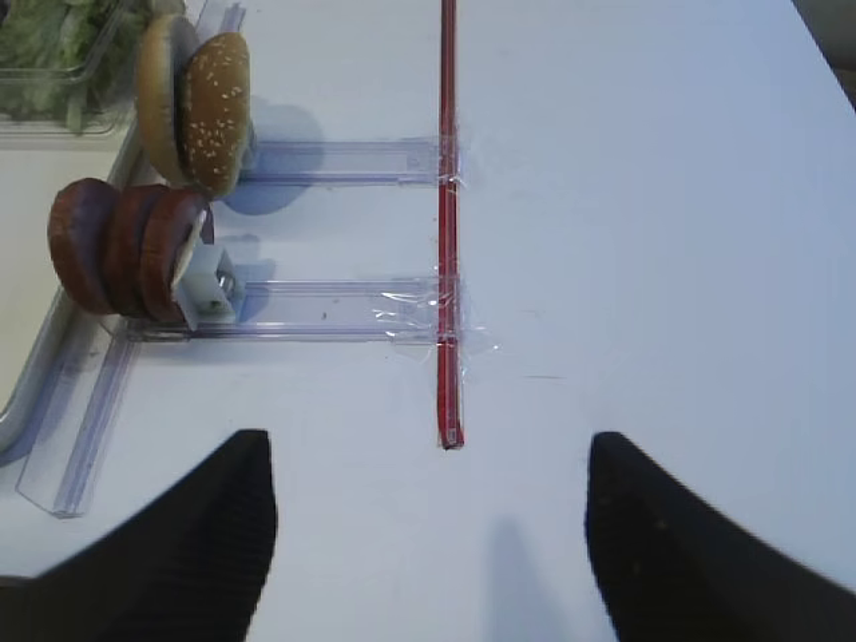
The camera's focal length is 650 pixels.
Query: left or right of the jaws: the long red strip
Result: right
